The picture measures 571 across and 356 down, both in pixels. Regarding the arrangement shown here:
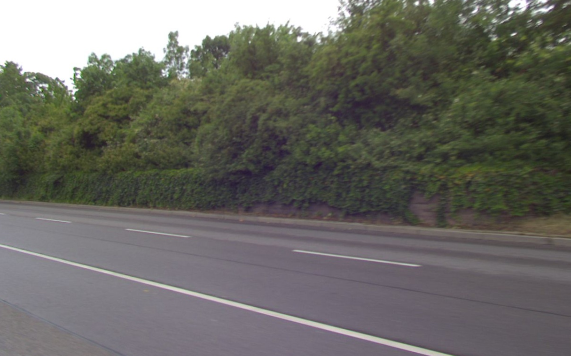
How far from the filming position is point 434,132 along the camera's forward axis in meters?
11.6

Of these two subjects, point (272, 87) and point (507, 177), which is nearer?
point (507, 177)

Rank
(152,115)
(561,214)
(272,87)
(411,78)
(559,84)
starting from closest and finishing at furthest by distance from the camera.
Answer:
1. (561,214)
2. (559,84)
3. (411,78)
4. (272,87)
5. (152,115)

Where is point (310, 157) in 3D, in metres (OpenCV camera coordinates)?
(0.72, -0.59, 13.75)

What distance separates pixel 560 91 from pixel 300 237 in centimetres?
719

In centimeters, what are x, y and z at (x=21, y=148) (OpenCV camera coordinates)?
(-1561, -167, 2726)

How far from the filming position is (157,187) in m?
18.5

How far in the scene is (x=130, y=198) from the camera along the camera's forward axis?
19562 millimetres

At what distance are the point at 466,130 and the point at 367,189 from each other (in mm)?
2808

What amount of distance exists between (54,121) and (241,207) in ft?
76.0

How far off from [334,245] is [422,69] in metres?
5.97

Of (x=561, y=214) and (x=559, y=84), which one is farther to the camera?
(x=559, y=84)

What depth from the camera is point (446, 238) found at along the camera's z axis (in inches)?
403

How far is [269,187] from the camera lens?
48.2 feet

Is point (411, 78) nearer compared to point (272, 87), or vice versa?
point (411, 78)

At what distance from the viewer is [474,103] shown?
10.7 m

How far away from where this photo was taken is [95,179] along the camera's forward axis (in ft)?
71.6

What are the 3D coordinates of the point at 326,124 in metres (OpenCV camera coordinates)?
(1.21, -1.54, 13.71)

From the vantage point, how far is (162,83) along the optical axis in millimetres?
24853

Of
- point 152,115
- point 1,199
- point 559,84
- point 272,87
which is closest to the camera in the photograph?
point 559,84

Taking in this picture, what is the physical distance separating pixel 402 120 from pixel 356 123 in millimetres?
2097

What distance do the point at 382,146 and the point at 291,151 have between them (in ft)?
9.36

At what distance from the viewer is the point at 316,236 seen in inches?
436
